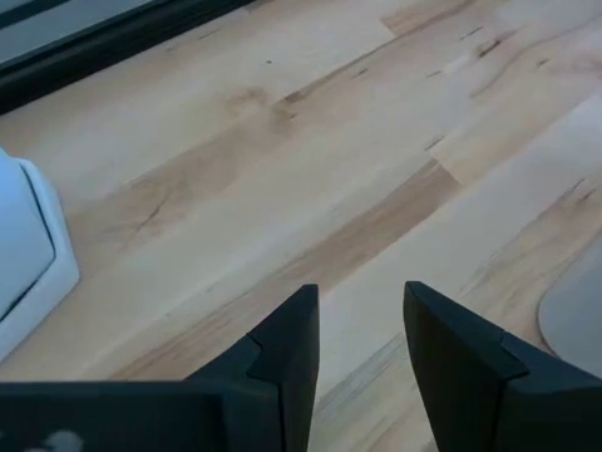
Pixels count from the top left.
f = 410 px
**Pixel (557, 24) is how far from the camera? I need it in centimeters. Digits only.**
35.9

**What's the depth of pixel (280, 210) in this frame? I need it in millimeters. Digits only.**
273

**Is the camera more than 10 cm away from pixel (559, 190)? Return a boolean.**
True

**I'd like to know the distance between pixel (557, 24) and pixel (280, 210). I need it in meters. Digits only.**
0.317

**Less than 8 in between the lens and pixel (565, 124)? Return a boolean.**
False

